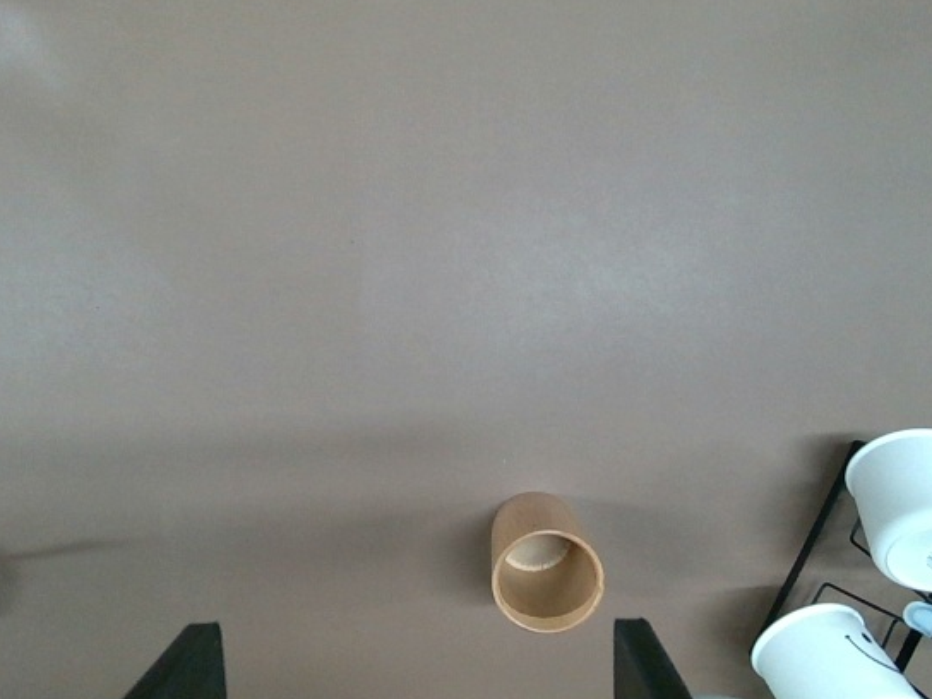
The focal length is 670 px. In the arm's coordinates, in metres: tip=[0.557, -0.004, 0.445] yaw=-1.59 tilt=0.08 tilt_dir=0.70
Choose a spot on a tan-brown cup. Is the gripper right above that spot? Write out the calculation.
Tan-brown cup: at (547, 571)
Spot straight below the gripper: (473, 422)
Offset right in the picture ≈ 0.063 m
Offset up in the picture ≈ -0.129 m
Picture right, in the arm's axes = (cos(yaw), sin(yaw)) = (cos(-1.59), sin(-1.59)) = (-0.019, -1.000)
Picture up, in the arm's axes = (-sin(yaw), cos(yaw)) = (1.000, -0.019)
Move = offset right * picture right + offset up * picture up = 0.063 * (-0.019, -1.000) + (-0.129) * (1.000, -0.019) = (-0.130, -0.061) m
Target = tip + move = (0.557, -0.004) + (-0.130, -0.061) = (0.427, -0.065) m
Distance to move = sqrt((-0.130)^2 + (-0.061)^2) = 0.144 m
Lined up (within 0.02 m)? 0.144 >= 0.02, so no
